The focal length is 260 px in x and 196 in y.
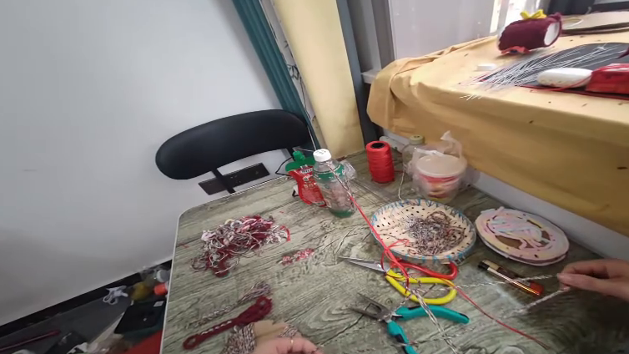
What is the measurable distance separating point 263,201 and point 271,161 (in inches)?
16.57

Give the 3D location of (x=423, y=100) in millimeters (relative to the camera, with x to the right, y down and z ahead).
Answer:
(207, -193, 467)

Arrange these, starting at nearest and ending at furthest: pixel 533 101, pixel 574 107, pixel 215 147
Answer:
pixel 574 107, pixel 533 101, pixel 215 147

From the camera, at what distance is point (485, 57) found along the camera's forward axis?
0.511 m

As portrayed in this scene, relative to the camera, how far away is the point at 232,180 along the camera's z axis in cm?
109.0

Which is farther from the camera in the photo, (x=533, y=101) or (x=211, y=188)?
(x=211, y=188)

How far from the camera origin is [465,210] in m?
0.528

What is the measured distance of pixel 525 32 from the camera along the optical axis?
0.440 m

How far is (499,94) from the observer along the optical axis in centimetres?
35.0

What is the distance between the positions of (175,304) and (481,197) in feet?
2.184

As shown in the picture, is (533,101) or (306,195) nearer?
(533,101)

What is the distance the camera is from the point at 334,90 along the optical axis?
0.640m

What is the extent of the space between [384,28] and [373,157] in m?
0.365

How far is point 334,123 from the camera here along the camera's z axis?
2.365 feet

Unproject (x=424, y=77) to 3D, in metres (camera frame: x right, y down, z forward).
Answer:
(0.216, -0.261, 0.480)

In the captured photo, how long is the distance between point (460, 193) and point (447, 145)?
0.608 feet

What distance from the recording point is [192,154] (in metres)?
0.797

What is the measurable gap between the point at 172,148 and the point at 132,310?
0.988 m

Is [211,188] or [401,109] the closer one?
[401,109]

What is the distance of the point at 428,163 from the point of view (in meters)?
0.473

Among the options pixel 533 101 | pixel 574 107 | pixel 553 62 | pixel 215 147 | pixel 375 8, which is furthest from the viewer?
pixel 215 147

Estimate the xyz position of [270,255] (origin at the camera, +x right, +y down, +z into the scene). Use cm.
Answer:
(-8.8, 21.2, 57.2)

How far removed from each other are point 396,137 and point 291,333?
2.224 ft
